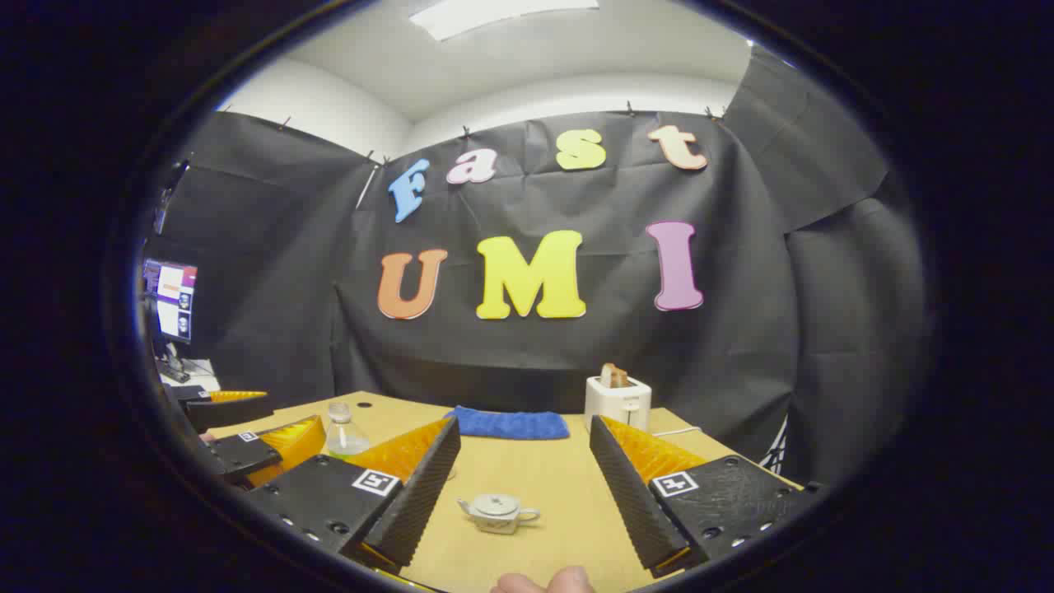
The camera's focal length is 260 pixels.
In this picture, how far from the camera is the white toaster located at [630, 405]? ~50.5 cm
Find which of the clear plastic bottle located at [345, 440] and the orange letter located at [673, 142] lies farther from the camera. the orange letter
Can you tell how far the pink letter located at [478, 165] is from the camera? ~106.9 cm
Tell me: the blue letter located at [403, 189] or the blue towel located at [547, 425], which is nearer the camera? the blue towel
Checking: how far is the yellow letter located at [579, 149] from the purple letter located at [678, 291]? ~81.8 cm
